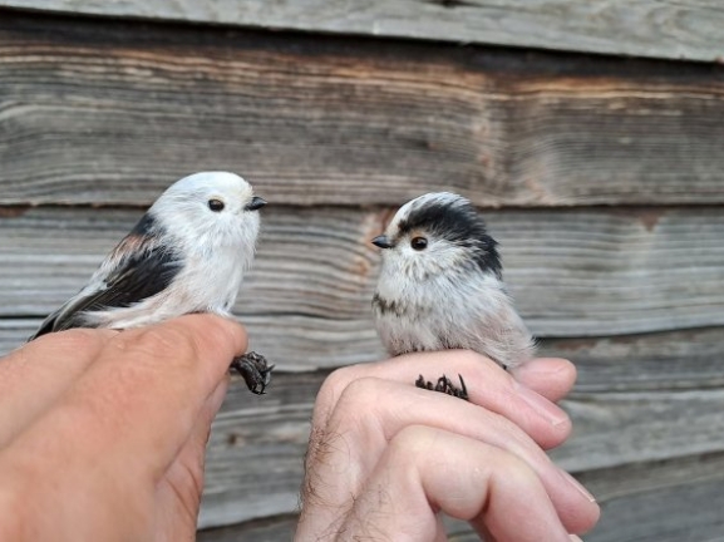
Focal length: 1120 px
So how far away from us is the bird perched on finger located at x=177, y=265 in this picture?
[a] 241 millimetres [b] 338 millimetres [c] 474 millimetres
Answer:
a
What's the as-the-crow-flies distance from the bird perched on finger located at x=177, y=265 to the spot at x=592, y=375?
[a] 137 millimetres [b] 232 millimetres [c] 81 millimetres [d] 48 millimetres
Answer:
a
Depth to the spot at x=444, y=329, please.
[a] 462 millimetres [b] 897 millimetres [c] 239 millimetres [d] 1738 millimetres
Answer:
c
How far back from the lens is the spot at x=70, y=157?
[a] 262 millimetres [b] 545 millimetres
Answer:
a
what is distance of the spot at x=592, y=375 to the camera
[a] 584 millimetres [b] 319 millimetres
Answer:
b
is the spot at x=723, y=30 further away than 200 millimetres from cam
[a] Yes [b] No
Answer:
a
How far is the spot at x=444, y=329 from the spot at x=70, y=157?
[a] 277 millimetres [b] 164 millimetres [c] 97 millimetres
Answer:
c
